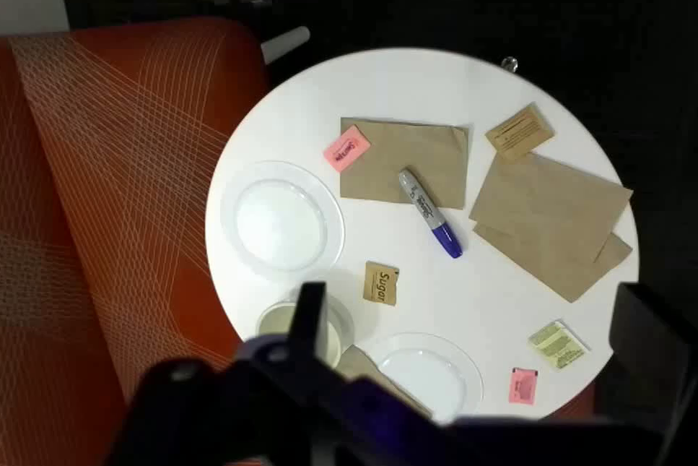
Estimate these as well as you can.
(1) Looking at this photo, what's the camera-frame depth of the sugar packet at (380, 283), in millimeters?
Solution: 757mm.
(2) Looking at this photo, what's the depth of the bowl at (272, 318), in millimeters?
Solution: 793mm.
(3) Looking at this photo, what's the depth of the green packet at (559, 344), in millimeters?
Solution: 742mm.
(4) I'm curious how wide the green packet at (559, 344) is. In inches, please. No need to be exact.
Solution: 3in.
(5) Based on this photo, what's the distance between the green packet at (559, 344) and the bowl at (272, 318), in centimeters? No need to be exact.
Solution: 41cm.
